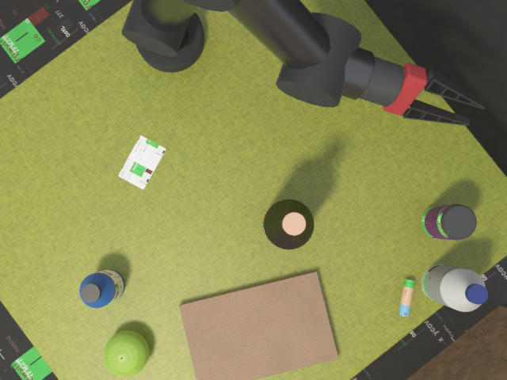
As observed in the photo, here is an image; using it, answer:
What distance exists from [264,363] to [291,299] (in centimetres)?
12.2

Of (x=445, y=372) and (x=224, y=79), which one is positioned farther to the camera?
(x=445, y=372)

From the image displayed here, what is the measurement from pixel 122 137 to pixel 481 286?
0.664m

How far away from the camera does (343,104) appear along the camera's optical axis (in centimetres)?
106.2

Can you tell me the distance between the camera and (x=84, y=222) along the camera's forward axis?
3.441 ft

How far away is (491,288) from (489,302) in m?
0.042

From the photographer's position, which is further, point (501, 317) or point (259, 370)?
point (501, 317)

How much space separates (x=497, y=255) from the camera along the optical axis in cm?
104.4

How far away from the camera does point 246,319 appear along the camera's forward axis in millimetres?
1017

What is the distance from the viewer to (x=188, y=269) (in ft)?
3.422

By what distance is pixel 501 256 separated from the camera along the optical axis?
1044 mm

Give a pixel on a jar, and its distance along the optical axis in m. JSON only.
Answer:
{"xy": [449, 222], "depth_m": 0.929}

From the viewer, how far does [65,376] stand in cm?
103.1

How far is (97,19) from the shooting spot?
1762 mm

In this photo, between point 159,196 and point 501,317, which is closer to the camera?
point 159,196

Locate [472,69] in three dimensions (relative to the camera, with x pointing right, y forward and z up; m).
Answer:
(0.488, 1.277, 0.269)

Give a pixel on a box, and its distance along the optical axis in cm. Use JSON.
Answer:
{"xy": [259, 330], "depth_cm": 101.5}

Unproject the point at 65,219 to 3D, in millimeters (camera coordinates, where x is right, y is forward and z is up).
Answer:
(-345, 1049, -54)

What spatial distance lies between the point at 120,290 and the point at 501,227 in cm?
69.6
